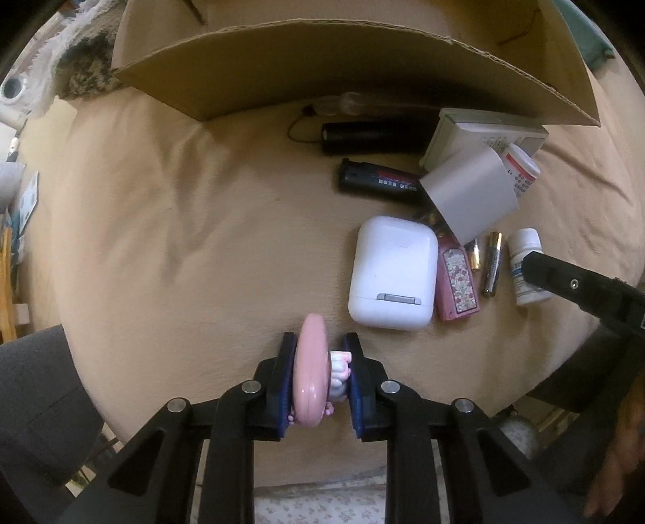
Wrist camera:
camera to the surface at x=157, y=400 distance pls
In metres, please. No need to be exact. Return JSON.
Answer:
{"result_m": 0.11}
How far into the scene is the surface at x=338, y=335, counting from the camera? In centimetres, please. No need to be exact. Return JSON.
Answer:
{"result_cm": 12}
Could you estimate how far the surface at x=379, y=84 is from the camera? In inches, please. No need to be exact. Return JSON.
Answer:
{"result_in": 4}
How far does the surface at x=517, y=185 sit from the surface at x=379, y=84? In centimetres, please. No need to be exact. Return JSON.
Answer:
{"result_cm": 9}
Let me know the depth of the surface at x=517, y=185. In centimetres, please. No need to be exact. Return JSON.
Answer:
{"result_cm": 10}
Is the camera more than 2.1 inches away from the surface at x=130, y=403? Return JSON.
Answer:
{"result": true}
